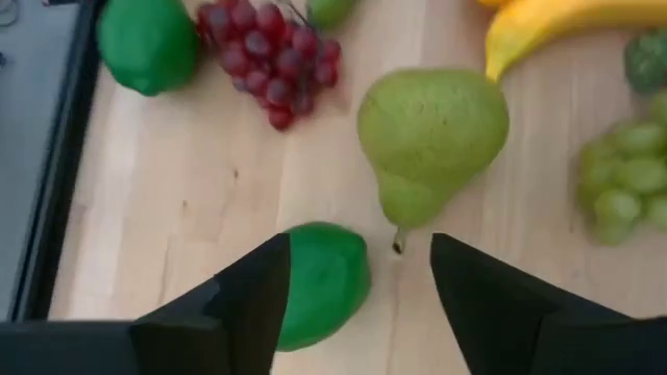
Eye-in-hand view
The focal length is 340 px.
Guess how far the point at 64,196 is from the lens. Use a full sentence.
Looking through the camera, the point at 64,196 is about 30.2 centimetres away.

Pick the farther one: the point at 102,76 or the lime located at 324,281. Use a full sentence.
Between the point at 102,76 and the lime located at 324,281, the object deeper in the scene is the point at 102,76.

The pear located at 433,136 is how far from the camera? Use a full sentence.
The pear located at 433,136 sits 15.9 centimetres from the camera.

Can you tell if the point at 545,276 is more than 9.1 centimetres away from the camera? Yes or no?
Yes.

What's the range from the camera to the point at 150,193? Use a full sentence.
The point at 150,193 is at a depth of 28.4 centimetres.

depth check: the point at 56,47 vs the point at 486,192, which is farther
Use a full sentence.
Given the point at 56,47 and the point at 486,192, the farther one from the lens is the point at 56,47.

